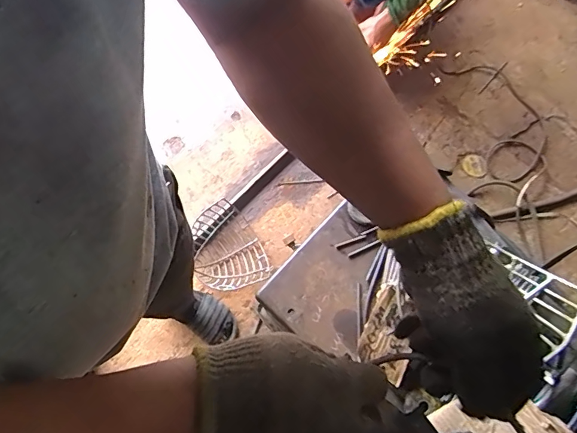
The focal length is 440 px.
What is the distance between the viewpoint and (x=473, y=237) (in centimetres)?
30.2

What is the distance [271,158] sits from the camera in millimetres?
1339

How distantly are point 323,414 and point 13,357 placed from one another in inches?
7.28

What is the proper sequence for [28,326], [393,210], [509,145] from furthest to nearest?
[509,145] > [393,210] > [28,326]

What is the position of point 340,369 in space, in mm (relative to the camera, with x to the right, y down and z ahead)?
(34, 100, 289)

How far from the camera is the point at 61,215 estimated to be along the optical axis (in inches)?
8.72

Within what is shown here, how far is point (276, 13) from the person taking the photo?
288 millimetres

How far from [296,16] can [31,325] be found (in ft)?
0.816

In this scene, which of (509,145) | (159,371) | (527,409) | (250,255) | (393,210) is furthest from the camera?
(509,145)

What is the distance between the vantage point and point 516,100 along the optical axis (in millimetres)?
1400

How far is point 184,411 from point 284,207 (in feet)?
3.424

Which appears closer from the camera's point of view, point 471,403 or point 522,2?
point 471,403

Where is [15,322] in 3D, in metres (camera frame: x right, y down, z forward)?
(-0.147, 0.057, 0.224)

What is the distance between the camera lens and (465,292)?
0.294m

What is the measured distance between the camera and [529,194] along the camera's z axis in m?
1.304

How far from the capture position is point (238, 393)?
0.876 feet

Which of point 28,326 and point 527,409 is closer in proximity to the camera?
point 28,326

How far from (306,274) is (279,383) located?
432 mm

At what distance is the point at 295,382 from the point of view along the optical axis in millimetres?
275

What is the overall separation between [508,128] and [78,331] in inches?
57.06

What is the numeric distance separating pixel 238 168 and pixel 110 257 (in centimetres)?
109.2

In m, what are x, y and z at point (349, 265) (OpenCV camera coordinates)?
(0.098, 0.079, 0.722)

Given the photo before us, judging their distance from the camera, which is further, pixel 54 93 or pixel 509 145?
pixel 509 145
